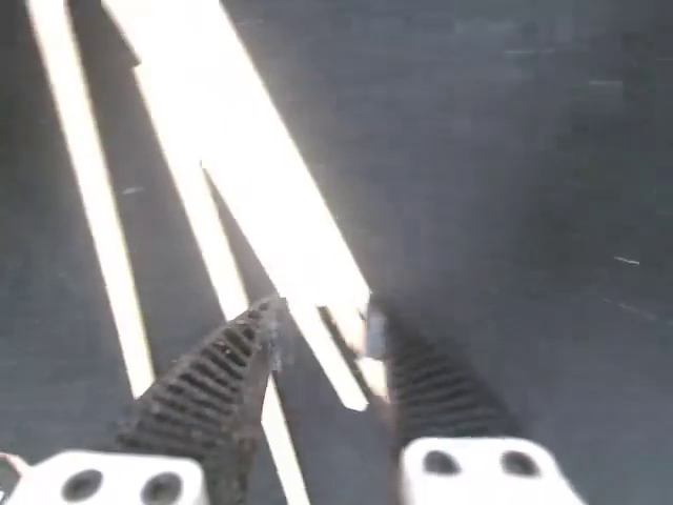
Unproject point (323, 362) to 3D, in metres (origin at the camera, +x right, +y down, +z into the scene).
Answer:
(-0.003, 0.041, 0.169)

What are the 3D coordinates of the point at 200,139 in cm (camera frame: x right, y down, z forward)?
(-3.7, -3.1, 13.6)

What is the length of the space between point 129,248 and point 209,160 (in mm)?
38

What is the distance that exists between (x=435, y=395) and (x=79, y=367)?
4.88 inches

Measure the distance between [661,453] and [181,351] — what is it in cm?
20.6

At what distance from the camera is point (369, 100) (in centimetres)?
13.7

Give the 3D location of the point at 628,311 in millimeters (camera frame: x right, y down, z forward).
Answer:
(108, 23, 174)

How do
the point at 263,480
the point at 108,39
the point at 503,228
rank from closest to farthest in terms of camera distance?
the point at 108,39 → the point at 503,228 → the point at 263,480

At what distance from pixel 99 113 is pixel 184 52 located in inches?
1.13

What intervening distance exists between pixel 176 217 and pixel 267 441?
9.2cm

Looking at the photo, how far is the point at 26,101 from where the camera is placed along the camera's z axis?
12.7 cm

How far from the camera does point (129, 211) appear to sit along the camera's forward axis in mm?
142

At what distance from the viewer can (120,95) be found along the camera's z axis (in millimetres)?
129

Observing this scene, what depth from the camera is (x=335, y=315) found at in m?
0.16

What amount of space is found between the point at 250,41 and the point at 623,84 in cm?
10.9

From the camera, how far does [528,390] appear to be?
18.4 centimetres

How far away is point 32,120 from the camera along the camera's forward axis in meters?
0.13

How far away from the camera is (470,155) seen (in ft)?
0.48

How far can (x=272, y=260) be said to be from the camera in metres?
0.15

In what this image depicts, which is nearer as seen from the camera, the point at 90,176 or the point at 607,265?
the point at 90,176

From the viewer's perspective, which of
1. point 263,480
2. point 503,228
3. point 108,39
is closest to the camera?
point 108,39

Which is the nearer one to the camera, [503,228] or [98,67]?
[98,67]

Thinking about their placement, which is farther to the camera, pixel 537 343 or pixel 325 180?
pixel 537 343
